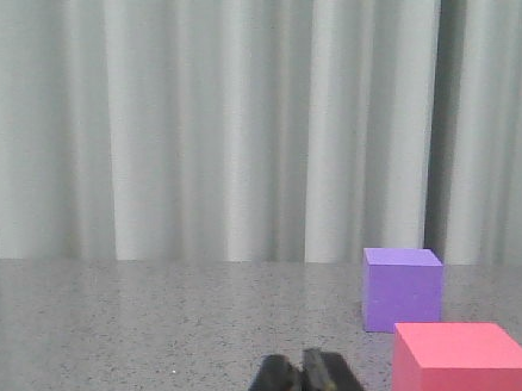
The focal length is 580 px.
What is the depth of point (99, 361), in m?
0.429
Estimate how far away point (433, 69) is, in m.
0.681
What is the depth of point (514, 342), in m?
0.315
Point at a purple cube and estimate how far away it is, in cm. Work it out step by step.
Position in the image: (401, 277)
Opposite edges: (362, 290), (441, 290)
Span in pixels = 441 - 362 = 79 px
True span ≈ 6.5 cm
Distance = focal length * true span / span in pixels = 580 * 6.5 / 79 = 47.7 cm
